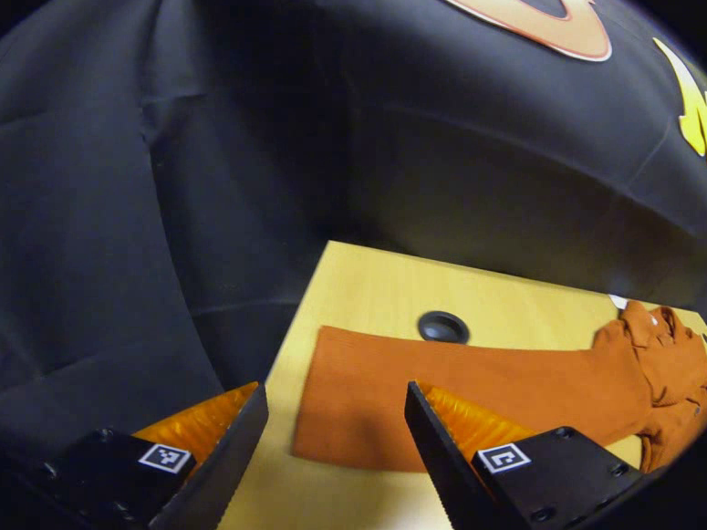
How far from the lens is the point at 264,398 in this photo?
127 mm

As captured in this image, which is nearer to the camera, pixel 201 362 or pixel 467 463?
pixel 467 463

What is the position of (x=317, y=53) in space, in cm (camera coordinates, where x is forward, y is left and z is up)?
(19.6, 3.1, 21.8)

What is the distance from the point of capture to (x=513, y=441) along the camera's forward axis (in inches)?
2.94

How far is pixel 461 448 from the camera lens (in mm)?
77

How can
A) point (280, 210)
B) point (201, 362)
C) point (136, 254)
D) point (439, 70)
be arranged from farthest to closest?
point (201, 362), point (280, 210), point (136, 254), point (439, 70)

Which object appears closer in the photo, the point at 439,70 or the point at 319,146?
the point at 439,70

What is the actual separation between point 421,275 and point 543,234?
6.49 inches

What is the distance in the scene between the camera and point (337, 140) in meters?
0.263

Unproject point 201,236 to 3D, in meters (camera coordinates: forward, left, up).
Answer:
(0.317, 0.183, 0.039)

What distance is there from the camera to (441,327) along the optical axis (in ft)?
0.795

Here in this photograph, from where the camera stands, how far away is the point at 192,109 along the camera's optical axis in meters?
0.224

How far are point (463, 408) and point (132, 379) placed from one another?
0.372 m

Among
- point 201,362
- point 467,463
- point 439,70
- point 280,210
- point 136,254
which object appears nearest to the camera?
point 467,463

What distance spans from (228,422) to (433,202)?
11.36 inches

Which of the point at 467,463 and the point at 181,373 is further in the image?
the point at 181,373

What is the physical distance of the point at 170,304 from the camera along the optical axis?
0.296 metres

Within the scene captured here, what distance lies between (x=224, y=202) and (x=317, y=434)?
0.925 feet

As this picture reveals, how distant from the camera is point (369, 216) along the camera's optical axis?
1.071 ft

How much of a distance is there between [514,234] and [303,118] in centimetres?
27.4

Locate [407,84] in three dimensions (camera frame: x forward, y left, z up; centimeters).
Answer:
(21.0, -4.9, 18.2)

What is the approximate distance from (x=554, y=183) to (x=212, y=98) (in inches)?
14.51

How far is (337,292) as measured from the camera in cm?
25.9
